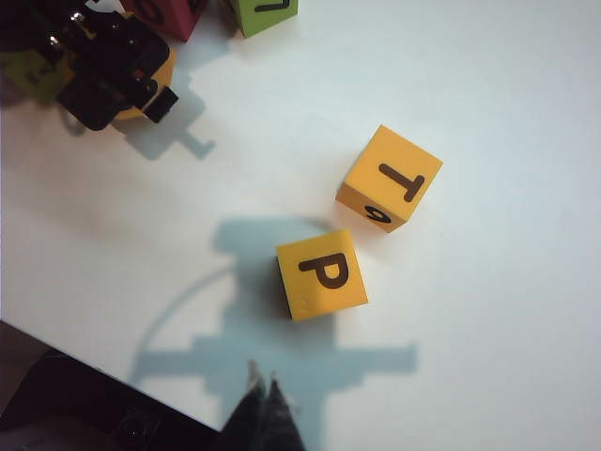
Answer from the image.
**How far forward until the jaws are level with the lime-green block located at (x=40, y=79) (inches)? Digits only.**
10.4

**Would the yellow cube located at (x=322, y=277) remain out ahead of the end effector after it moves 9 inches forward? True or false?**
False.

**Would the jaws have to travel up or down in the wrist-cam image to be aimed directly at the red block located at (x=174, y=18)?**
up

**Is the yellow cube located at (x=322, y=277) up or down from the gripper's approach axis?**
down

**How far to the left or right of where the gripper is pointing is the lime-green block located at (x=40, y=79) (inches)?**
left by 7.7

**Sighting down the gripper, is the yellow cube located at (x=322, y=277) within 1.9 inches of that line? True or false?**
False.

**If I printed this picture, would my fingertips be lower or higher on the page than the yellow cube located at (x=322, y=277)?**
Lower.

